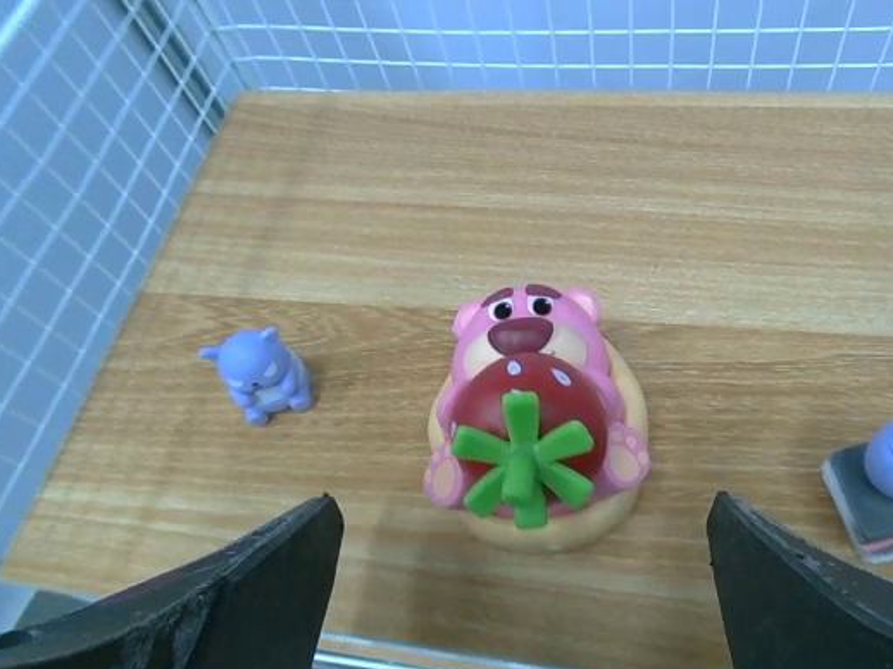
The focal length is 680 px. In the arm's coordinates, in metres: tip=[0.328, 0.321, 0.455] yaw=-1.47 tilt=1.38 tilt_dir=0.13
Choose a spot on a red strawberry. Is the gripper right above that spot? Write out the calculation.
Red strawberry: pixel (528, 423)
Where the gripper would land: (524, 511)
Offset right in the picture: about 0.006 m
Offset up in the picture: about 0.002 m
Picture right, in the arm's axes = (cos(yaw), sin(yaw)) = (cos(-1.47), sin(-1.47)) = (0.101, -0.995)
Picture up, in the arm's axes = (-sin(yaw), cos(yaw)) = (0.995, 0.101)
Move = offset right * picture right + offset up * picture up = 0.006 * (0.101, -0.995) + 0.002 * (0.995, 0.101) = (0.003, -0.006) m
New position = tip + move = (0.328, 0.321) + (0.003, -0.006) = (0.331, 0.315) m
Distance to move = sqrt(0.003^2 + (-0.006)^2) = 0.007 m
Lined up (within 0.02 m)? 0.007 < 0.02, so yes
